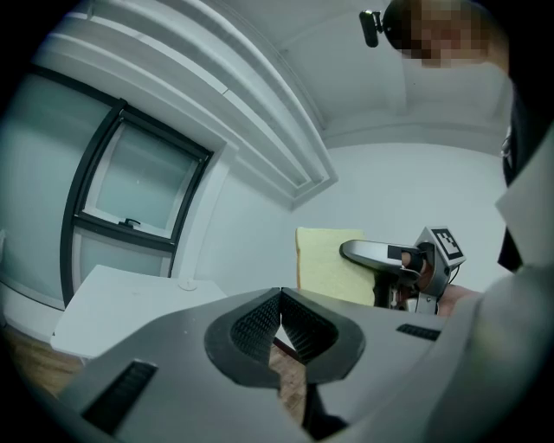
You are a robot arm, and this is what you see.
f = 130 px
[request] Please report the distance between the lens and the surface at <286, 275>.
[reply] 50.1 in
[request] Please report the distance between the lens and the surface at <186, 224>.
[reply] 33.6 in
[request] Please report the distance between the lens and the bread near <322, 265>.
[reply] 5.9 in
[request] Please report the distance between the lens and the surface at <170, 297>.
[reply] 19.4 in
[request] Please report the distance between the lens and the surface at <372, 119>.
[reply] 47.8 in
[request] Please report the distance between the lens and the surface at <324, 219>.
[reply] 49.2 in
